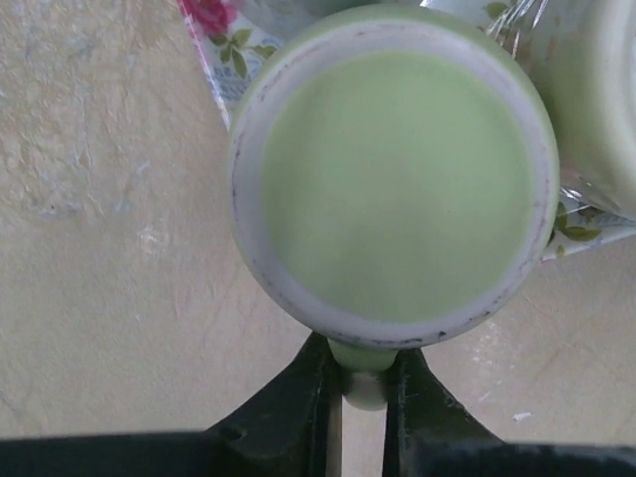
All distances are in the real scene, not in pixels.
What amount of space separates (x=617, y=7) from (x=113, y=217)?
0.182m

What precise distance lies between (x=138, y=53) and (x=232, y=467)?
0.593ft

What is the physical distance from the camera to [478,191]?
0.275 ft

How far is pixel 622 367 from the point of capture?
19.4cm

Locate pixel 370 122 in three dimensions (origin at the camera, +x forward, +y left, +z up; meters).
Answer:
(0.084, -0.009, 0.019)

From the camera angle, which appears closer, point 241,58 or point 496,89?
point 496,89

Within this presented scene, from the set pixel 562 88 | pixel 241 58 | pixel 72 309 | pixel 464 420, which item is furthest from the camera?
pixel 72 309

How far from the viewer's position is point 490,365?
0.660ft

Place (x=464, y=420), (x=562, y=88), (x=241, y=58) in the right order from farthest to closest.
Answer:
(x=241, y=58)
(x=562, y=88)
(x=464, y=420)

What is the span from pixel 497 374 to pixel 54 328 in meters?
0.183

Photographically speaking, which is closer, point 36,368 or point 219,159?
point 219,159

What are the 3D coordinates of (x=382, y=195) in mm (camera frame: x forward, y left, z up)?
(86, -11, 7)

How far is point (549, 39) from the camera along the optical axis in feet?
0.377

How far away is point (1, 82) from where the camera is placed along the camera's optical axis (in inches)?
7.89

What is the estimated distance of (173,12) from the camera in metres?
0.186

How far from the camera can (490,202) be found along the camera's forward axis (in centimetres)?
8.4

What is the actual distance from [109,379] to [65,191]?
0.079 meters

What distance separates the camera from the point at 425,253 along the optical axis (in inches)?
3.44

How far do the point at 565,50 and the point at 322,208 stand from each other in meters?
0.066

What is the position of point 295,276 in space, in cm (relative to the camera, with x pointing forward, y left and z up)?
(9.2, 0.4, -0.7)

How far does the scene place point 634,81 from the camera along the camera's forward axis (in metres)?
0.090

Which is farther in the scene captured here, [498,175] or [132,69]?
[132,69]

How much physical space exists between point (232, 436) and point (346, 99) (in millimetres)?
54
